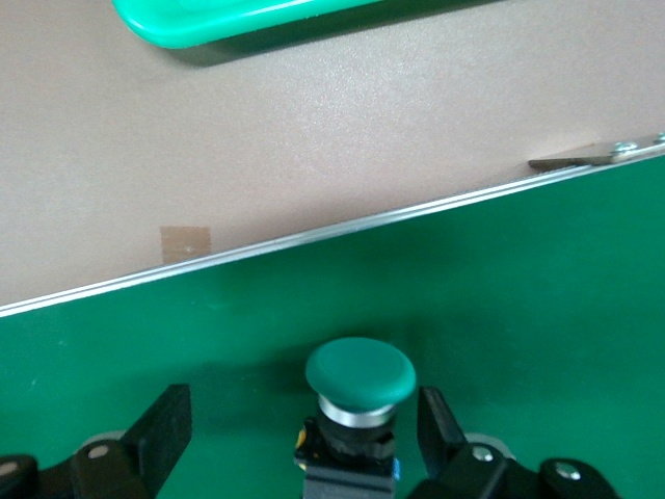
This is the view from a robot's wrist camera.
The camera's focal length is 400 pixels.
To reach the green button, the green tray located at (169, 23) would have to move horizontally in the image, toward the right.
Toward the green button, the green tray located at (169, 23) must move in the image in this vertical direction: down.
